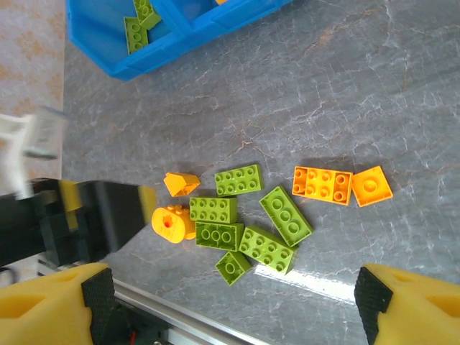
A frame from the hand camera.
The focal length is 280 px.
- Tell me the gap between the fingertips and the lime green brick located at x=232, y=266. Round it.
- Approx. 0.27 m
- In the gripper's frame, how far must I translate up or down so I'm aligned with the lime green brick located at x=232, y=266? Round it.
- 0.19 m down
